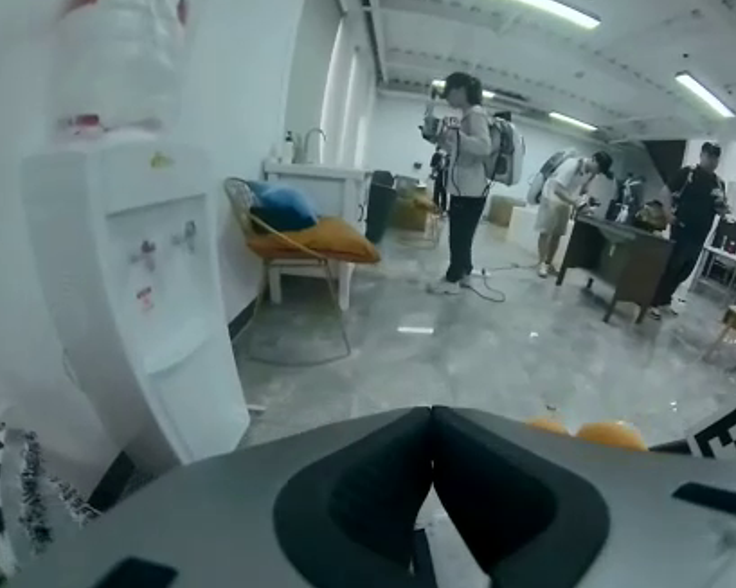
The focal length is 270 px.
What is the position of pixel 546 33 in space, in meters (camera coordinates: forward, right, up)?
(2.184, 2.167, 3.503)

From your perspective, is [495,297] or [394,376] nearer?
[394,376]

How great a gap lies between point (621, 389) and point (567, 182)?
2.242 meters

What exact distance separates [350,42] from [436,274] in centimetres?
325.8

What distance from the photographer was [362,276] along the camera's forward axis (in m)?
2.337

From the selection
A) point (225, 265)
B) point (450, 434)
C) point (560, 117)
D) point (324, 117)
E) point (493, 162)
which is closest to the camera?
point (450, 434)

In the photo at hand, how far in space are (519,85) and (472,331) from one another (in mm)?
5304

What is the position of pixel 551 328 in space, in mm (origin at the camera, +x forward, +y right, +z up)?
(1661, 1291, -267)

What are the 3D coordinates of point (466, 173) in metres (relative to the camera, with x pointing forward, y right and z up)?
(1.701, 0.666, 0.846)

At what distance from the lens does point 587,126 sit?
399.2cm

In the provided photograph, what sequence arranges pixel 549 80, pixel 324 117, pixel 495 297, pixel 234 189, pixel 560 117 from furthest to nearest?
pixel 560 117 > pixel 549 80 > pixel 324 117 > pixel 495 297 > pixel 234 189

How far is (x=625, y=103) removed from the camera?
9.552 feet

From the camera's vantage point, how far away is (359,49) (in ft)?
10.535

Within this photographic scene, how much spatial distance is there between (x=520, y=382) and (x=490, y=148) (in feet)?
4.749

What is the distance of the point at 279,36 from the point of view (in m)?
1.121

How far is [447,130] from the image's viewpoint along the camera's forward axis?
1537mm

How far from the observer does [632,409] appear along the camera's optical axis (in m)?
0.917

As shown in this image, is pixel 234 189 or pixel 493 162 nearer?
pixel 234 189

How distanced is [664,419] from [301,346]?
1.910m

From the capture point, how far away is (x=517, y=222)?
13.983ft

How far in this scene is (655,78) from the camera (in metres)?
1.863

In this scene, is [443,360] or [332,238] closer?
[332,238]

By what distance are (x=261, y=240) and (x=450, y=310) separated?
134.4cm
